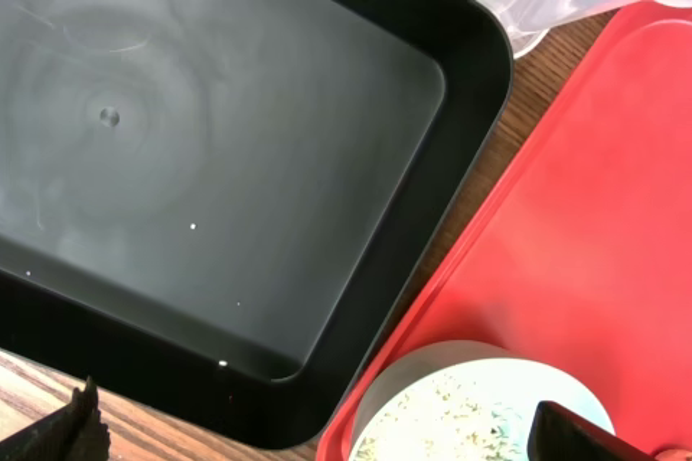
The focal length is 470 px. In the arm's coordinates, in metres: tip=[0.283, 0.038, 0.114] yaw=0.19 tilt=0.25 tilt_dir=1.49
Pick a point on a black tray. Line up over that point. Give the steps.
Black tray: at (162, 172)
Where the gripper would land: (298, 276)
Offset right in the picture ≈ -0.058 m
Offset up in the picture ≈ 0.048 m
Picture right, in the arm's axes = (cos(yaw), sin(yaw)) = (cos(0.19), sin(0.19)) = (0.982, 0.189)
Picture up, in the arm's axes = (-sin(yaw), cos(yaw)) = (-0.189, 0.982)
Move = offset right · picture right + offset up · picture up = -0.058 · (0.982, 0.189) + 0.048 · (-0.189, 0.982) = (-0.066, 0.036) m
Goal = tip + move = (0.283, 0.038) + (-0.066, 0.036) = (0.217, 0.074) m
Distance to move = √((-0.066)² + 0.036²) = 0.075 m
Lined up before moving (within 0.02 m)? 0.075 ≥ 0.02, so no
